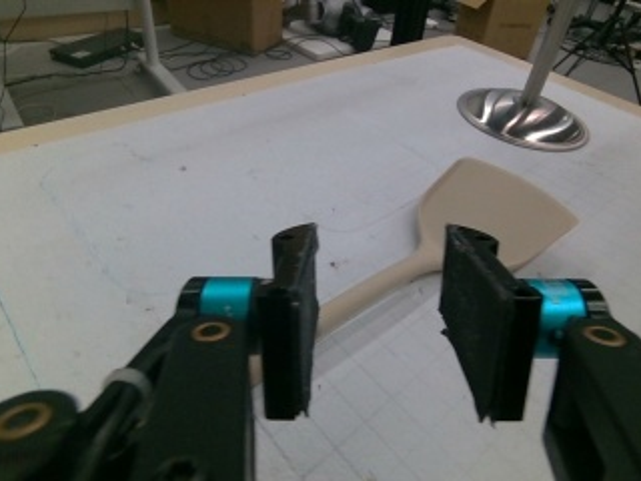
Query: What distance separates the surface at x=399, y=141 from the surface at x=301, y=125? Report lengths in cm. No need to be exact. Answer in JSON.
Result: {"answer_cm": 10}
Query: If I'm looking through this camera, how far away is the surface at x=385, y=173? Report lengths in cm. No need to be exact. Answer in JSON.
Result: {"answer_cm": 37}
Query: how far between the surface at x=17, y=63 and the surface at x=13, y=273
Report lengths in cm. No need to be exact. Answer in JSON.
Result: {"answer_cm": 223}
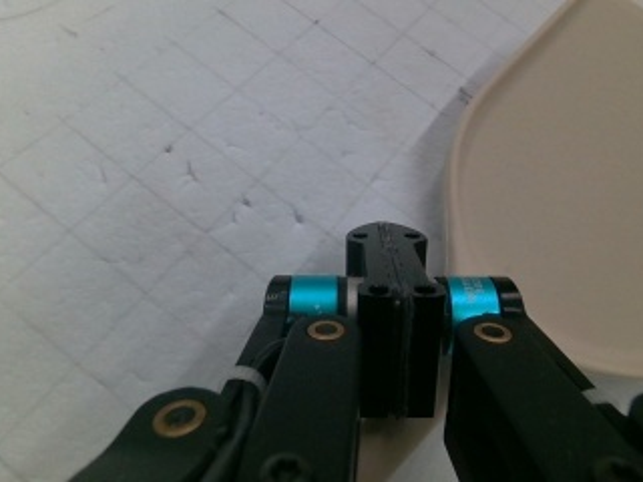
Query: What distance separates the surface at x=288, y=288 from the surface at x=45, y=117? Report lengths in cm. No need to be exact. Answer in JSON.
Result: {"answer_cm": 8}
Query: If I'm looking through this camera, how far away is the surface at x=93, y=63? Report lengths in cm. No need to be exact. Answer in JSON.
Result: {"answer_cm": 12}
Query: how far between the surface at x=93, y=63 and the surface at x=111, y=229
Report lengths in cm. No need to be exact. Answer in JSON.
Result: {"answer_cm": 5}
